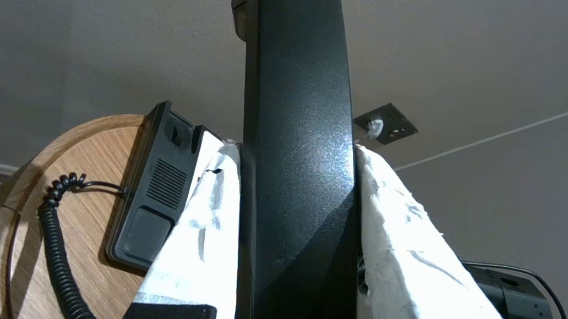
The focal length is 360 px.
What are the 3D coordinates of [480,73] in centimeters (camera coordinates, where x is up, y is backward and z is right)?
(15.5, -67.1, 35.7)

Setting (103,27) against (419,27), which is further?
(419,27)

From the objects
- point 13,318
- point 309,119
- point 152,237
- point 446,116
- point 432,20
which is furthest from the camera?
point 446,116

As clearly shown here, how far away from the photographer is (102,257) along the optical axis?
37.0 cm

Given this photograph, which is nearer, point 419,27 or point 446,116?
point 419,27

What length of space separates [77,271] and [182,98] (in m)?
0.344

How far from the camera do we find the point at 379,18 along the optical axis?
50.8cm

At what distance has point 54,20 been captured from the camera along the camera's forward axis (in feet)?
1.375

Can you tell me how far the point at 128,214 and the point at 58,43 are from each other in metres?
0.257

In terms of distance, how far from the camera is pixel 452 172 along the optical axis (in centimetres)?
98.3

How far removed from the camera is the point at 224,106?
2.127 ft

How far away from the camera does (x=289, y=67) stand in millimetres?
113

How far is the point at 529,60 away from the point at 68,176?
0.744 meters

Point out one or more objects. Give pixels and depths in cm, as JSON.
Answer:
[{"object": "black phone handset", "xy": [295, 108], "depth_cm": 10.8}]

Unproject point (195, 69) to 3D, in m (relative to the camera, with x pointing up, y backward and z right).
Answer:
(0.138, -0.542, -0.136)

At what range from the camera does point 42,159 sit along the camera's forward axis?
0.353 m

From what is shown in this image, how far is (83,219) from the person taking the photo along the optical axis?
36.7cm

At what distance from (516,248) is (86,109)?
0.953 metres
